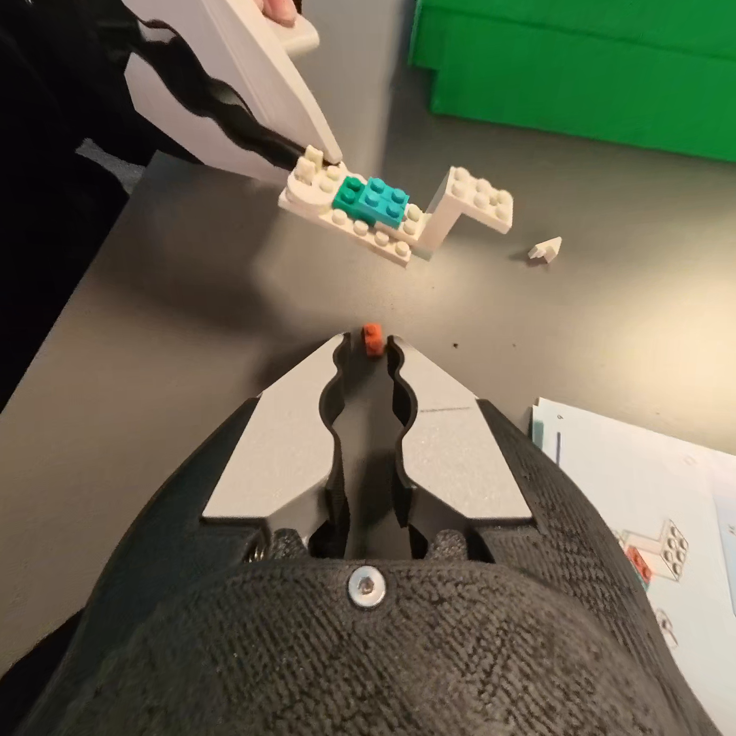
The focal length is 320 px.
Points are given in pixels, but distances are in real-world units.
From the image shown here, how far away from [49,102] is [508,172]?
0.913 ft

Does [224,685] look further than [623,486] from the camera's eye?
No

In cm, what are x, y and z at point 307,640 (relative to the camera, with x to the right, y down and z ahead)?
(-0.8, 3.8, 4.5)

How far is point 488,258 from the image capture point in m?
0.174

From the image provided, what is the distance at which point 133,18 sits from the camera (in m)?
0.126

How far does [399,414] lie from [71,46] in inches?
8.23

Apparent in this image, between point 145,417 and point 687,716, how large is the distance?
0.173 meters

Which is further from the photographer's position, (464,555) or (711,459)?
(711,459)

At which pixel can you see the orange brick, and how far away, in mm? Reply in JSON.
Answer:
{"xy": [372, 339], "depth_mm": 153}

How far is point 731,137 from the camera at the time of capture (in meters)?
0.188

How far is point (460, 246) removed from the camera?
17.6 centimetres

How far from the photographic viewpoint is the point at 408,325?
0.160 meters

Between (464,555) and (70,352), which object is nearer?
(464,555)

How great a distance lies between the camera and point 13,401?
0.457ft

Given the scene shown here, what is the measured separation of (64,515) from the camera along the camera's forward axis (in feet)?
0.421

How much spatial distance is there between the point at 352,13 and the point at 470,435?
30.9cm

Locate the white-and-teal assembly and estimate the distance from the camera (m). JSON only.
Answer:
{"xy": [384, 208], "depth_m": 0.110}

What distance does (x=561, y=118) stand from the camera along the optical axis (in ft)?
0.628

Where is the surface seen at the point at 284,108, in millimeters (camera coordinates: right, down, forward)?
(-28, -87, 105)
